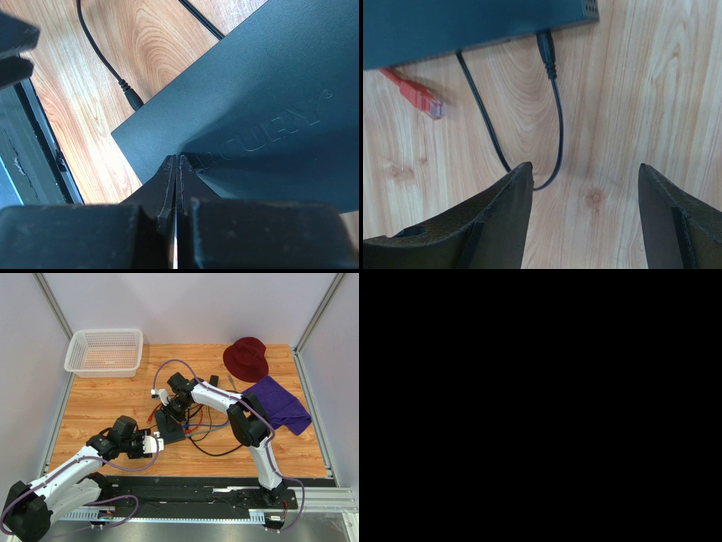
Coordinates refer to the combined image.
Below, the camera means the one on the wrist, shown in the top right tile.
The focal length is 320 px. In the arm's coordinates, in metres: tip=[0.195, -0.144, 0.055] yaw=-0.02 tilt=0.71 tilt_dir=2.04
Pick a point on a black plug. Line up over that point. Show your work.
Black plug: at (547, 46)
Going straight down, the gripper lands at: (616, 145)
Gap right in the image: about -0.034 m
Gap up in the image: about 0.056 m
Image right, in the arm's axes = (cos(yaw), sin(yaw)) = (cos(-0.02), sin(-0.02)) = (1.000, -0.020)
Image up, in the arm's axes = (-sin(yaw), cos(yaw)) = (0.020, 1.000)
Move = gap right * image right + gap up * image up = -0.034 * (1.000, -0.020) + 0.056 * (0.020, 1.000) = (-0.033, 0.057) m
Target = tip + move = (0.195, -0.144) + (-0.033, 0.057) = (0.162, -0.087) m
Distance to move = sqrt((-0.033)^2 + 0.057^2) = 0.066 m
Lined up to begin with (within 0.02 m)? 0.066 >= 0.02, so no
